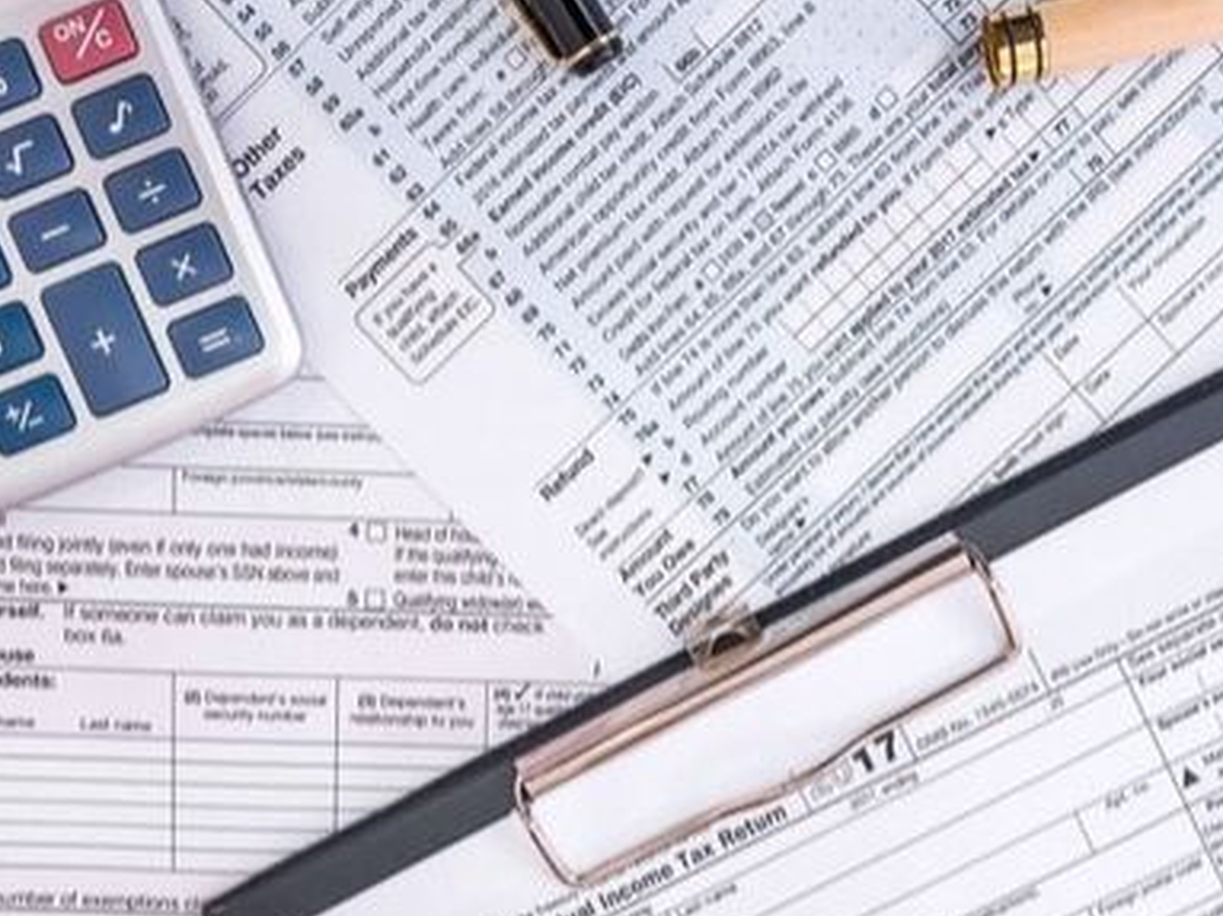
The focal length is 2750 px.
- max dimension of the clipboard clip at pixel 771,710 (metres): 0.102
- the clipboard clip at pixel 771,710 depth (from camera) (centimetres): 53.0
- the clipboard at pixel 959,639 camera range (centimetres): 52.8
